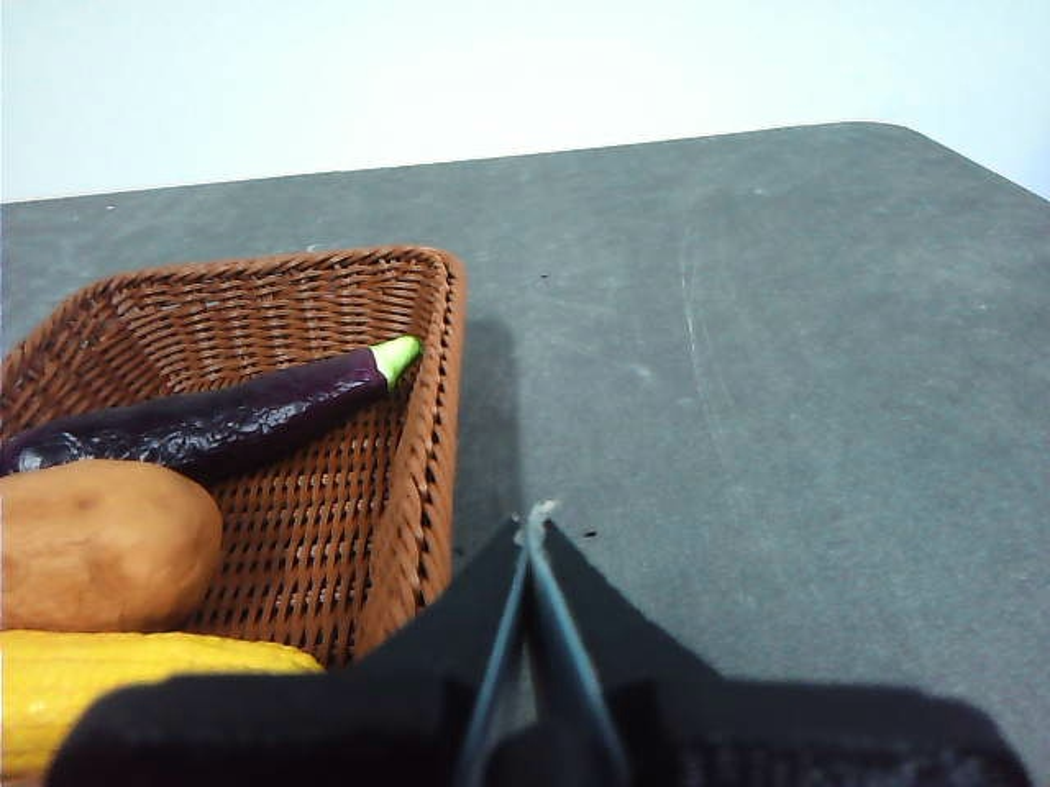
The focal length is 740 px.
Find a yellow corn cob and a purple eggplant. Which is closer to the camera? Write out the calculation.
Yellow corn cob: pixel (56, 671), depth ≈ 19.4 cm
Purple eggplant: pixel (209, 435), depth ≈ 29.3 cm
Compare the depths: 19.4 < 29.3
Answer: yellow corn cob
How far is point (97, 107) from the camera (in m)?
0.653
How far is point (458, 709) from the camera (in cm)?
6.7
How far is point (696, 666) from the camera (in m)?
0.083
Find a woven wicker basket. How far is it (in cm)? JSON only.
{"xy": [337, 536], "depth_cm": 28.8}
